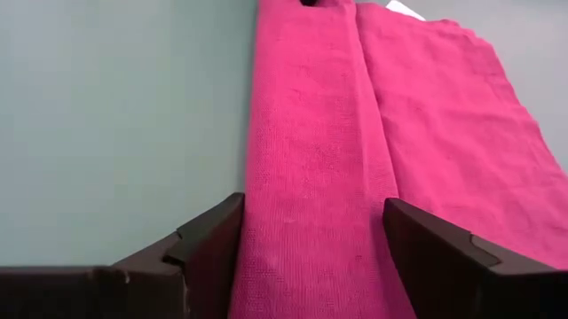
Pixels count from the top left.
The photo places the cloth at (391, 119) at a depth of 15.2 cm.
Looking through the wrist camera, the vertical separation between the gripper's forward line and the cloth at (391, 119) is 2.3 cm up.
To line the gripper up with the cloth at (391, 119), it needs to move 4.4 cm right.
